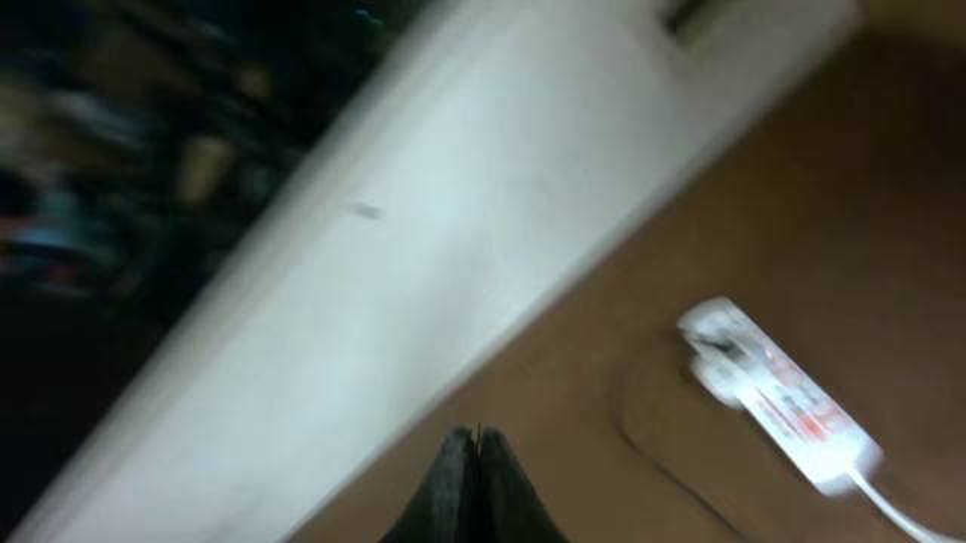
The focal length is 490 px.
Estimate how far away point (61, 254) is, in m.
0.508
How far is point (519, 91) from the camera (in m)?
0.536
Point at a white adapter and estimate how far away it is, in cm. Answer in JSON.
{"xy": [746, 370], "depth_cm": 50.2}
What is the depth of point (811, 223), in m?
0.552
